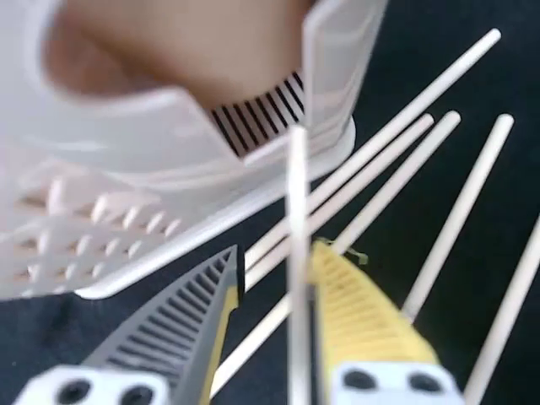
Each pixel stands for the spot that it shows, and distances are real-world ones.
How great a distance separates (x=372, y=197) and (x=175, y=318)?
0.331ft

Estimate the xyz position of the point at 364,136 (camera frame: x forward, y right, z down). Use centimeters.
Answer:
(16.9, 4.5, -2.7)

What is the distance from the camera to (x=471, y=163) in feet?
0.528

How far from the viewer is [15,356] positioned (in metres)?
0.168

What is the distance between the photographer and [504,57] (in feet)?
0.553

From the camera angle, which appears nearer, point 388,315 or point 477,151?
point 388,315

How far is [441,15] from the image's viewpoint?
0.176 m

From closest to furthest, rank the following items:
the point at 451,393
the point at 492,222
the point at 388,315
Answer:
the point at 451,393, the point at 388,315, the point at 492,222

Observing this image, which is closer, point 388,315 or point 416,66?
point 388,315

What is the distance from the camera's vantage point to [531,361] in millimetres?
144

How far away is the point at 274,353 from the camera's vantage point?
0.509 feet

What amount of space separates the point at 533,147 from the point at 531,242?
4.0cm

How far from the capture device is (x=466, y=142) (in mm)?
163

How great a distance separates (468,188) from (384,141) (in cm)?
3.9

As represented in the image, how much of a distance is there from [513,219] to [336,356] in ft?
0.379

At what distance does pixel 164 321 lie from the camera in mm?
93

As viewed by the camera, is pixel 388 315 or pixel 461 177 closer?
pixel 388 315

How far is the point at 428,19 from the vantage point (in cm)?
17.6

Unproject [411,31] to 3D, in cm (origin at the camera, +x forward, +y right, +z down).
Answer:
(17.6, 6.9, -7.6)

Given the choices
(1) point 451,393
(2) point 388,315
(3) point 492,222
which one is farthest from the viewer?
(3) point 492,222

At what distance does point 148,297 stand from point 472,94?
0.543ft

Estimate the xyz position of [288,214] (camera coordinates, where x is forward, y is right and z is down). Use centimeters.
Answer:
(16.5, 1.2, 0.7)

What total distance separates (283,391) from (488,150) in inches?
5.09
